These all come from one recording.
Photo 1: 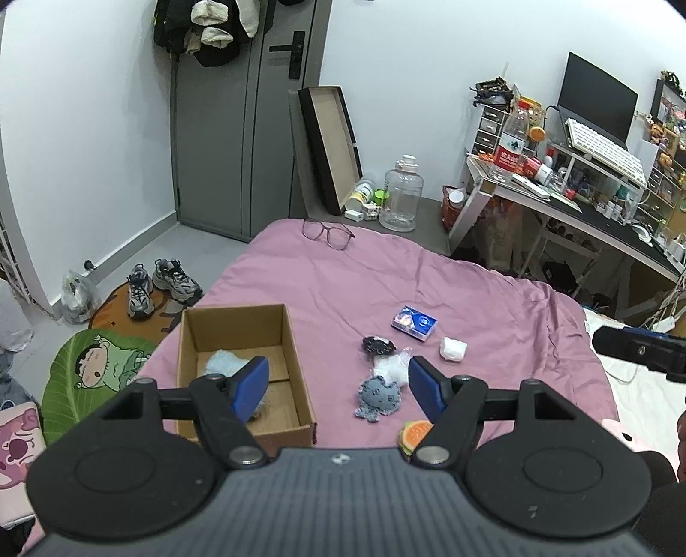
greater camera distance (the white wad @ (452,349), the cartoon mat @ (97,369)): cartoon mat
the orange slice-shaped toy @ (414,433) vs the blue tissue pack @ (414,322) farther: blue tissue pack
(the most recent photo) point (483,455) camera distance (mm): 56
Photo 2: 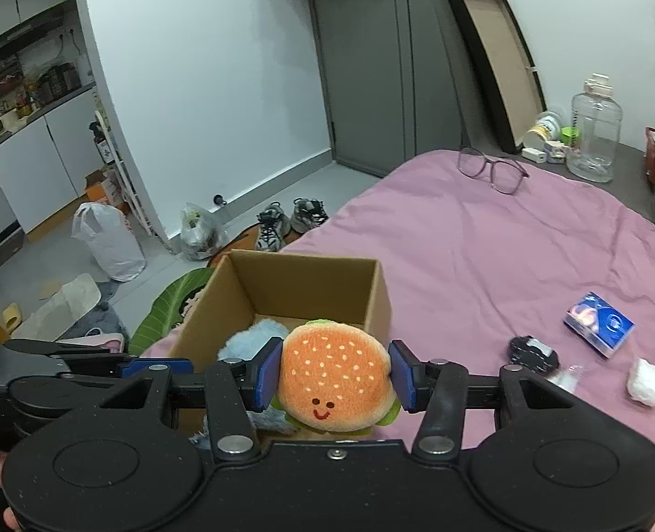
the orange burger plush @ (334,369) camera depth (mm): 120
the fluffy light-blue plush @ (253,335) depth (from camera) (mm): 284
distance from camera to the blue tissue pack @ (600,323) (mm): 268
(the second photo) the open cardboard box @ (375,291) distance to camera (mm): 264
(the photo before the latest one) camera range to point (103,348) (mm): 923
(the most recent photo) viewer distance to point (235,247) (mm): 1284
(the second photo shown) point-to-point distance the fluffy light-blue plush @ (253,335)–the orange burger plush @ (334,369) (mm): 178
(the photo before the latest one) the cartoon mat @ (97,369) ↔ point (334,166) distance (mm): 1097
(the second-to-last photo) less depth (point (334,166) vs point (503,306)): point (503,306)
